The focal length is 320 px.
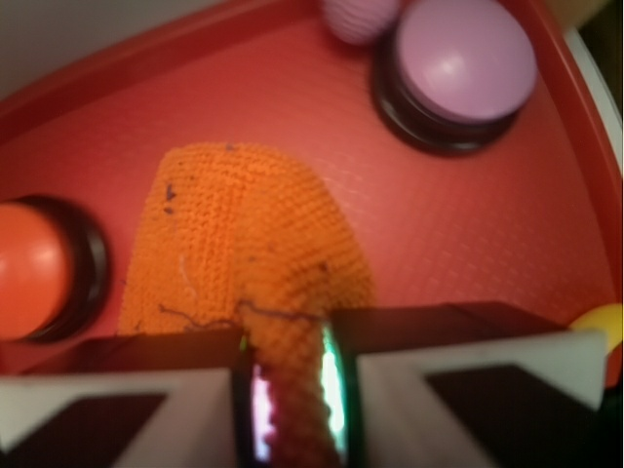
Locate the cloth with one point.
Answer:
(243, 244)

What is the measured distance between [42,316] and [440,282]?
0.21 m

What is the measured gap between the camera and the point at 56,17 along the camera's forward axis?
0.15m

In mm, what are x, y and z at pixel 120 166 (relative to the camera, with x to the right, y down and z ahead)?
(-103, -42, 184)

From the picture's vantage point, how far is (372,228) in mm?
181

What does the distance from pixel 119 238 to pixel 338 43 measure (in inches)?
6.76

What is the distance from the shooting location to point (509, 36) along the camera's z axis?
0.485 ft

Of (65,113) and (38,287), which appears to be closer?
(38,287)

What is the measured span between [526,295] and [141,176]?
0.764ft

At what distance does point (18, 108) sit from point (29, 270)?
0.341ft

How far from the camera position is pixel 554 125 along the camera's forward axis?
18.3 centimetres

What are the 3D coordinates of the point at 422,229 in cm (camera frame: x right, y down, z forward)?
(7.1, -0.5, 18.1)

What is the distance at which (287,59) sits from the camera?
0.608ft

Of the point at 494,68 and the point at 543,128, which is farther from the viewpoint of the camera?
the point at 543,128

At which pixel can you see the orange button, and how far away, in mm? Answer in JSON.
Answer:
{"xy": [30, 269], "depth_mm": 150}

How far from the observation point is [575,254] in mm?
179

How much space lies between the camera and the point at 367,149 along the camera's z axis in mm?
183

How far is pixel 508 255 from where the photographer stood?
18.0cm
